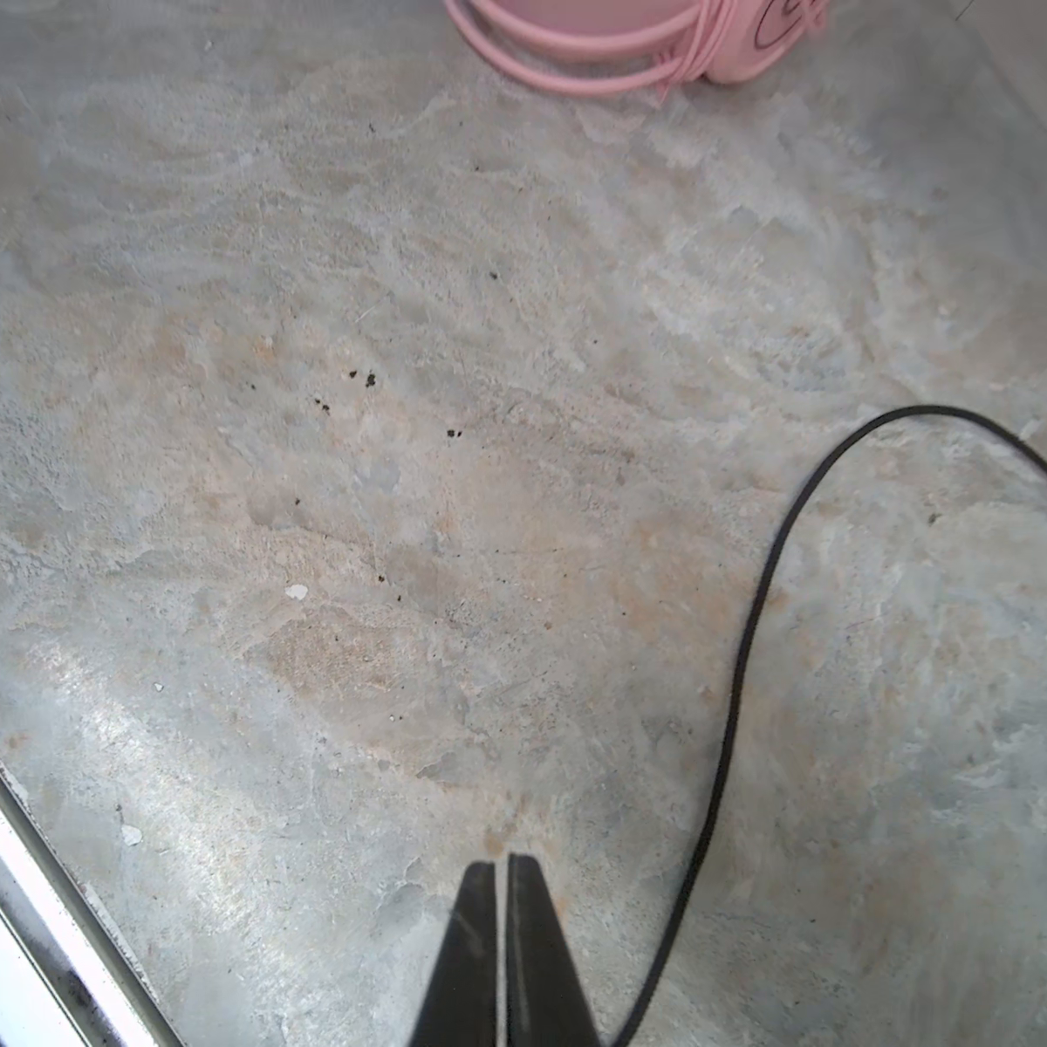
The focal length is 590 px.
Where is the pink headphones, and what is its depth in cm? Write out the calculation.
Location: (724, 41)
Edge pixels: (473, 47), (790, 47)
Span in the image = 790 - 473 = 317 px
Physical span: about 18.5 cm
Distance = focal length * physical span / span in the image = 590 * 18.5 / 317 = 34.4 cm
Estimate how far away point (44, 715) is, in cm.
23.9
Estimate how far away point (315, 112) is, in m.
0.309
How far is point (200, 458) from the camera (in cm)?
26.8
